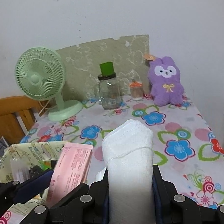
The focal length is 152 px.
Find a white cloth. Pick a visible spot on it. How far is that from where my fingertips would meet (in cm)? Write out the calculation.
Where the fingertips would meet: at (133, 173), depth ≈ 12.9 cm
White cloth: at (128, 172), depth ≈ 9.7 cm
Ahead = object depth - fingertip depth = 9.7 - 12.9 = -3.2 cm
Right of the fingertips ≈ -0.3 cm
Down from the fingertips ≈ -1.0 cm
Distance = √(ahead² + right² + down²) = √((-3.2)² + (-0.3)² + (-1.0)²) = 3.4 cm
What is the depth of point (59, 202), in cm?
9.9
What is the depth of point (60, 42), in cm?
56.0
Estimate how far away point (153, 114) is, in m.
0.542
